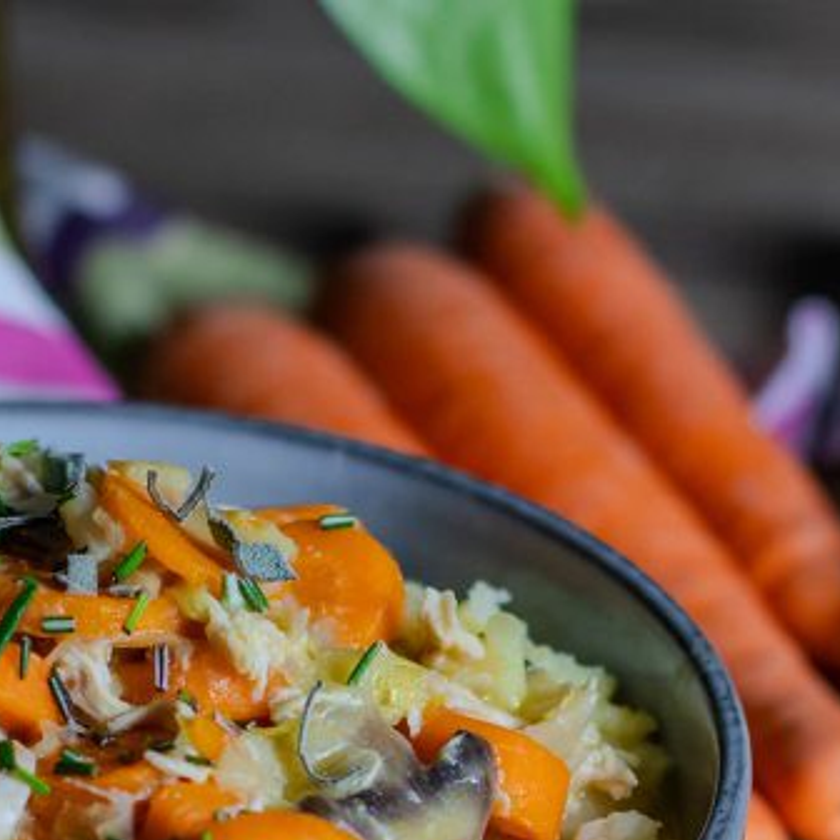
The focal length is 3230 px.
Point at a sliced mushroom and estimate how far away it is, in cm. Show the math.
Pixel: (401, 791)
Endpoints: (303, 736), (481, 836)
Span in pixels = √((481 − 303)² + (836 − 736)²) = 204 px
Real span ≈ 2.4 cm
Distance = focal length × real span / span in pixels = 3230 × 2.4 / 204 = 38.0 cm
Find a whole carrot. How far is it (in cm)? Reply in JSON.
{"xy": [618, 501], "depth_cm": 60.8}
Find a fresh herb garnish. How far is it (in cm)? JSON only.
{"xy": [8, 621], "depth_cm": 37.9}
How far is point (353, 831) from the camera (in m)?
0.370
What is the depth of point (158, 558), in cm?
39.3
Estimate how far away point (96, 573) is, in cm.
38.9
